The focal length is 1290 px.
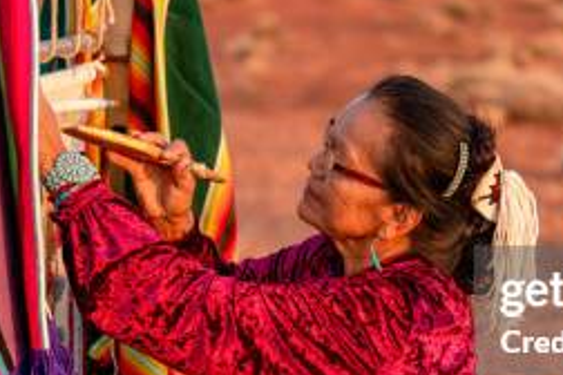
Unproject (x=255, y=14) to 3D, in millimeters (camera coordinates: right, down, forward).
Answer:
(-457, -3104, 23186)

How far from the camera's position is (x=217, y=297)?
2165 millimetres

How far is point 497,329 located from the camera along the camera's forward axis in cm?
255

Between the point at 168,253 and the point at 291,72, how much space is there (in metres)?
16.5

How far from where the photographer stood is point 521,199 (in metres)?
2.37

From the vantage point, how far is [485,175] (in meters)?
2.36

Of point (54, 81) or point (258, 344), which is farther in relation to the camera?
point (54, 81)

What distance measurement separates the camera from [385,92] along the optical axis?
91.0 inches

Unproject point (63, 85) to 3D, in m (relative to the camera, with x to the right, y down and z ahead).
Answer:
(-0.44, -0.21, 2.65)

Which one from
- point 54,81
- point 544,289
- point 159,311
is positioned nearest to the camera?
point 159,311

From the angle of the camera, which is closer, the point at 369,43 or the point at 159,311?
the point at 159,311

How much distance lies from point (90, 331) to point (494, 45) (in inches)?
695

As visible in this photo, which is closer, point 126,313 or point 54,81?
point 126,313

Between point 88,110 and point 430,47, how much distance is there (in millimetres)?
18551

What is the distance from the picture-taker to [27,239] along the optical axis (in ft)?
7.02

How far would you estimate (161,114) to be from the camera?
2979 mm

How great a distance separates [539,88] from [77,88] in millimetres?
12575

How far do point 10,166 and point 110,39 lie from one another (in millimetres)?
903

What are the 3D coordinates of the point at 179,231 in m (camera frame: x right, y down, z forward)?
(-0.20, 0.09, 2.63)

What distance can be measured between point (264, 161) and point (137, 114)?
28.8 feet

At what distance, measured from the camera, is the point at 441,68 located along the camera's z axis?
730 inches

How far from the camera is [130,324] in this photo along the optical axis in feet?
7.10

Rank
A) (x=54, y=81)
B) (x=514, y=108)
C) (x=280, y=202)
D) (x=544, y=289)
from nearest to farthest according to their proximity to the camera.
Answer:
(x=54, y=81) → (x=544, y=289) → (x=280, y=202) → (x=514, y=108)
